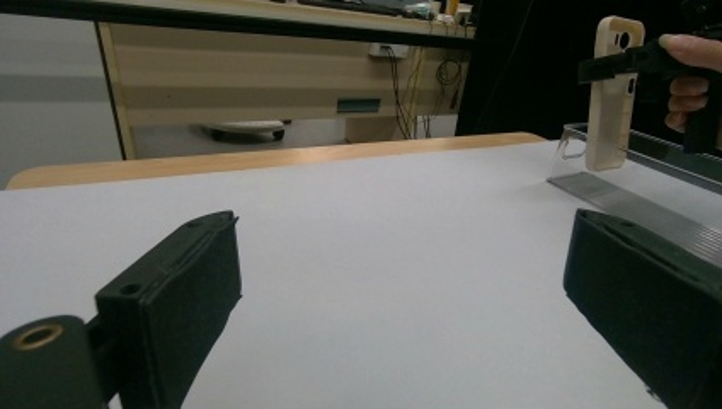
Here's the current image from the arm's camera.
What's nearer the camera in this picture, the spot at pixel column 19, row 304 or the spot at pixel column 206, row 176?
spot at pixel column 19, row 304
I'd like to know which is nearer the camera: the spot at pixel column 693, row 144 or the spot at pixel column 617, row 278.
spot at pixel column 617, row 278
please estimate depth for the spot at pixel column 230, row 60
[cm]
129.4
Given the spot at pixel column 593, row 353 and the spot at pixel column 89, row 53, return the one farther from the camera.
spot at pixel column 89, row 53
